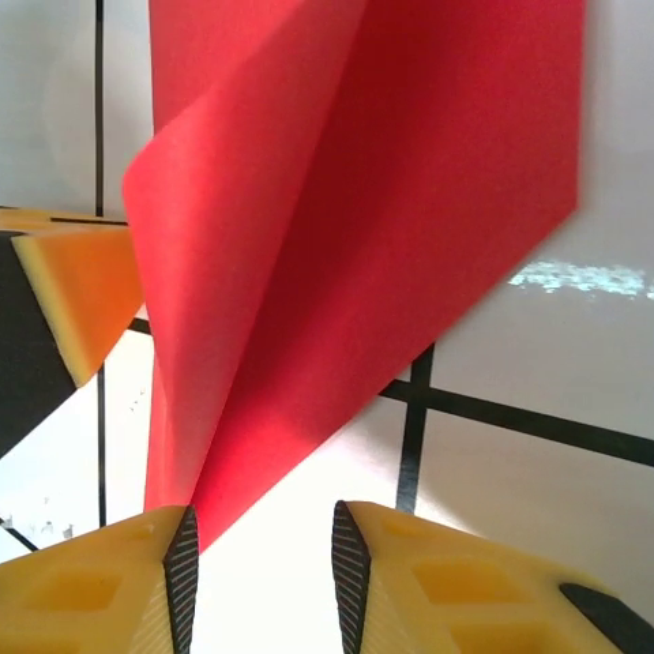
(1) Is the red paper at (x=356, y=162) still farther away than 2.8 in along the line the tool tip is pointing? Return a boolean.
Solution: false
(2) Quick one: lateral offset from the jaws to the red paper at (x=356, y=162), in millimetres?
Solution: right: 15 mm
